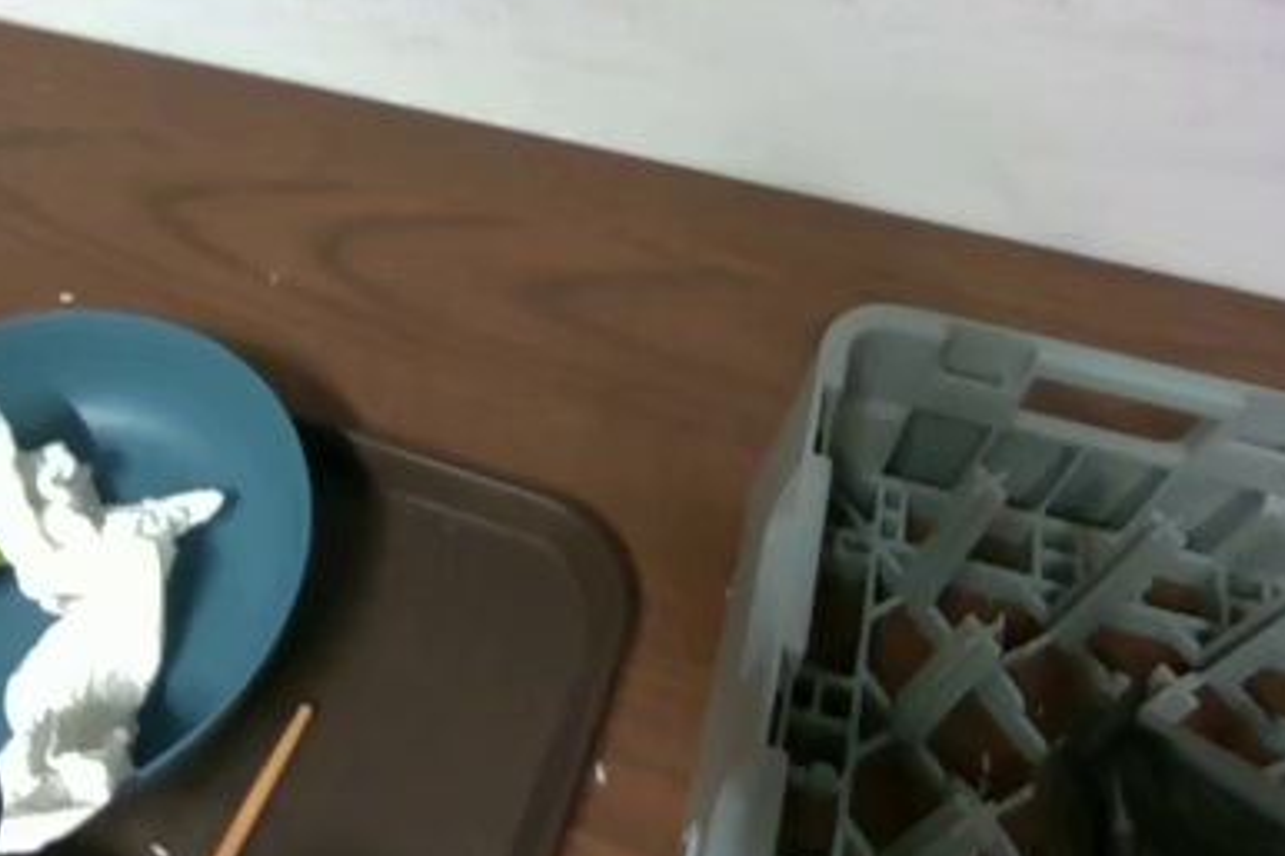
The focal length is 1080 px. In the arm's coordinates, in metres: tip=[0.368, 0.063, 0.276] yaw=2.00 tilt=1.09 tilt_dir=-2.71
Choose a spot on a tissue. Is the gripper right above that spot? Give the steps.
Tissue: pixel (88, 551)
Spot straight below the gripper: below the image
Offset right in the image ≈ -0.154 m
Offset up in the image ≈ 0.164 m
Image right, in the arm's axes = (cos(yaw), sin(yaw)) = (cos(2.00), sin(2.00)) = (-0.416, 0.909)
Image up, in the arm's axes = (-sin(yaw), cos(yaw)) = (-0.909, -0.416)
Move = offset right * image right + offset up * image up = -0.154 * (-0.416, 0.909) + 0.164 * (-0.909, -0.416) = (-0.085, -0.208) m
Target = tip + move = (0.368, 0.063) + (-0.085, -0.208) = (0.283, -0.145) m
Distance to move = sqrt((-0.085)^2 + (-0.208)^2) = 0.225 m
Lined up (within 0.02 m)? 0.225 >= 0.02, so no
